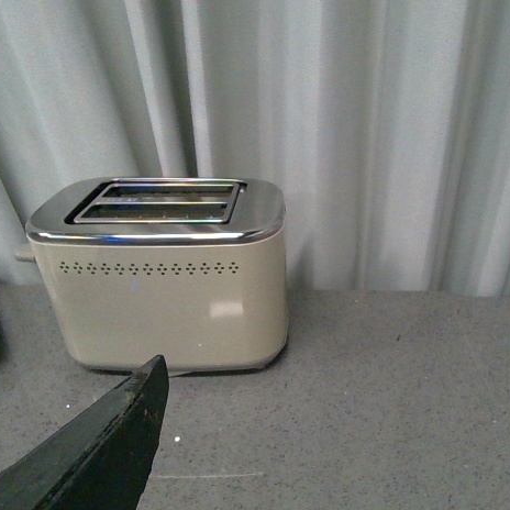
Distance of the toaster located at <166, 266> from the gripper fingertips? 13.2 inches
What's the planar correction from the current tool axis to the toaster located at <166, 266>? left by 5.3 inches / down by 5.2 inches
